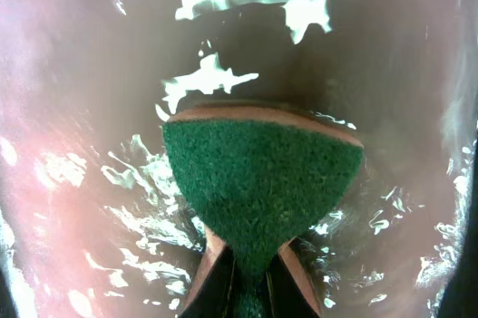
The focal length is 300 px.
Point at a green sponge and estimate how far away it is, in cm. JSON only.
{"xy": [264, 172], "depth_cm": 7.5}
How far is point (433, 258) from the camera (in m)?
0.112
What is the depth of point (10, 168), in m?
0.110
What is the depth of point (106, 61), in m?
0.097
